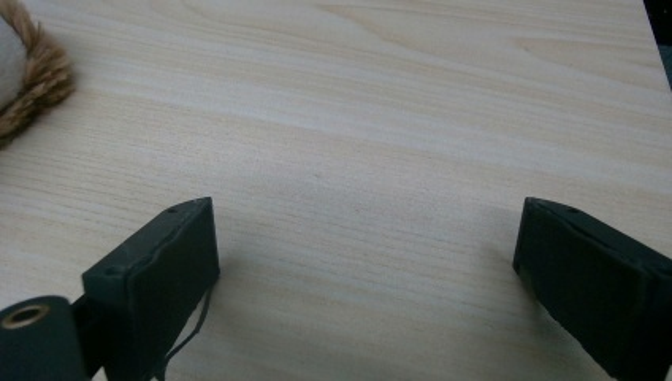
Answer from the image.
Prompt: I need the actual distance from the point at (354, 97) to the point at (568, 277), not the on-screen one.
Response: 9.0 centimetres.

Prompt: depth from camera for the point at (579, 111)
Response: 12.7 centimetres.

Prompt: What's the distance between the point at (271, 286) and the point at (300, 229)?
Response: 1.9 centimetres.

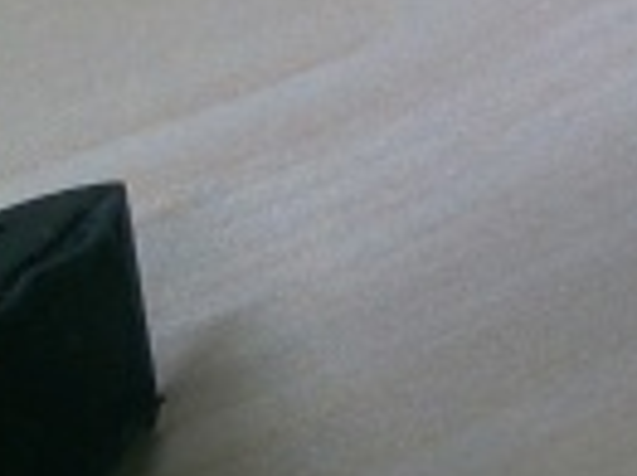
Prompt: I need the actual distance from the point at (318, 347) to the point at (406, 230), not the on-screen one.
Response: 1.4 centimetres.

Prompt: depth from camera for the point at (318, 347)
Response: 10.3 centimetres.

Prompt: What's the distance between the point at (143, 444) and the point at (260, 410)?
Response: 1.1 centimetres.

